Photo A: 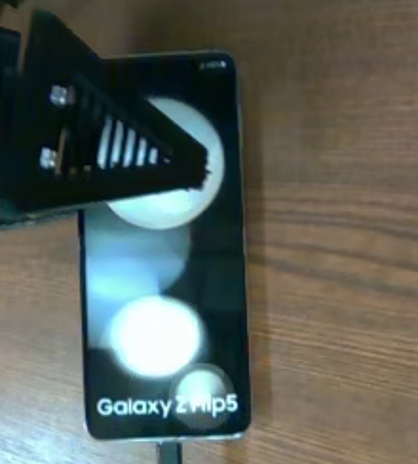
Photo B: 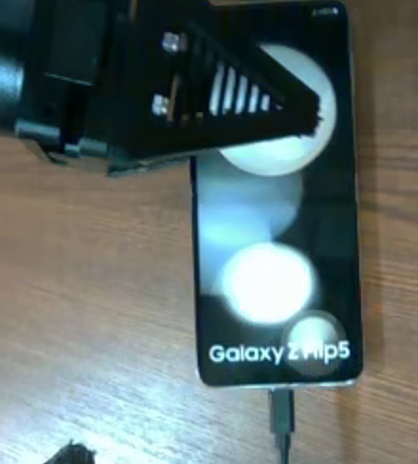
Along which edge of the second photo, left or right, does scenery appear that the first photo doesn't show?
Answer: left
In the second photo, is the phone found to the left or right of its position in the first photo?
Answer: right
